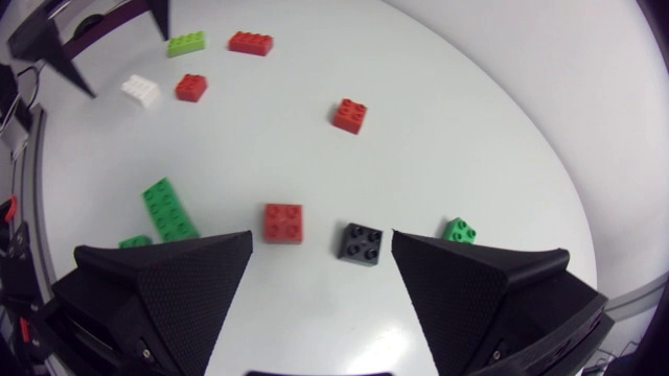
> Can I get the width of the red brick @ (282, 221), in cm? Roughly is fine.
3 cm or so.
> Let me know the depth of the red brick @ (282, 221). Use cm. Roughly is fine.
About 19 cm.
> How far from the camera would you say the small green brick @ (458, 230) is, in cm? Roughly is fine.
Its depth is about 21 cm.
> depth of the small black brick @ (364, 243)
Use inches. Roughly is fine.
The camera is 8 in from the small black brick @ (364, 243).
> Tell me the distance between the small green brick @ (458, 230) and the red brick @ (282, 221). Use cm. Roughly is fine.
~18 cm
